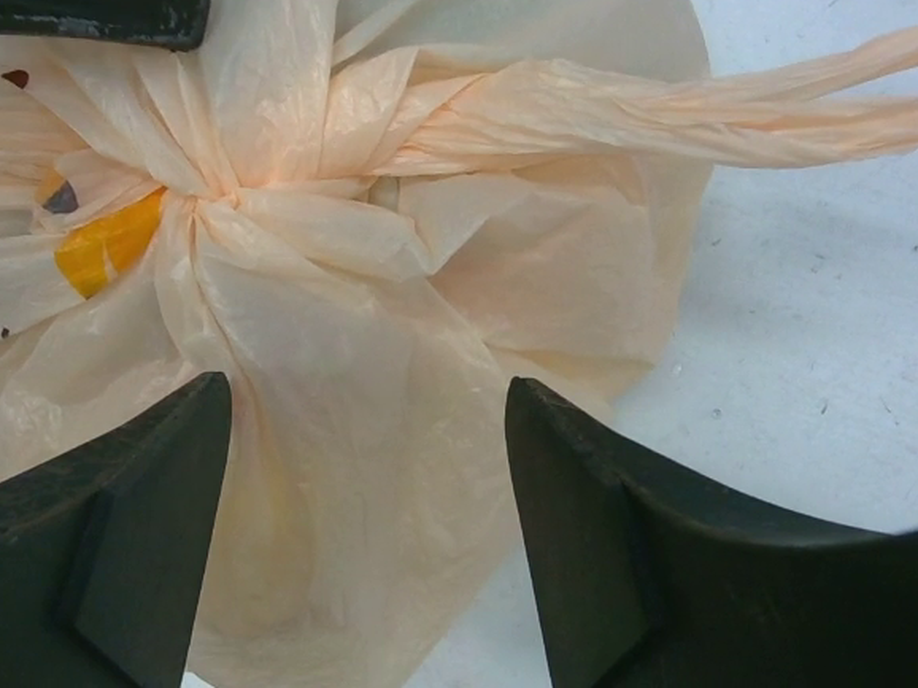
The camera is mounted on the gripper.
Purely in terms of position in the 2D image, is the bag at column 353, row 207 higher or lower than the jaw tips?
higher

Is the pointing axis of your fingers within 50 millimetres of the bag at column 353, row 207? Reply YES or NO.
YES

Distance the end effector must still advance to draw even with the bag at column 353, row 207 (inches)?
approximately 1.2 inches

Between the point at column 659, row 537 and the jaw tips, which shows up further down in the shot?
the point at column 659, row 537

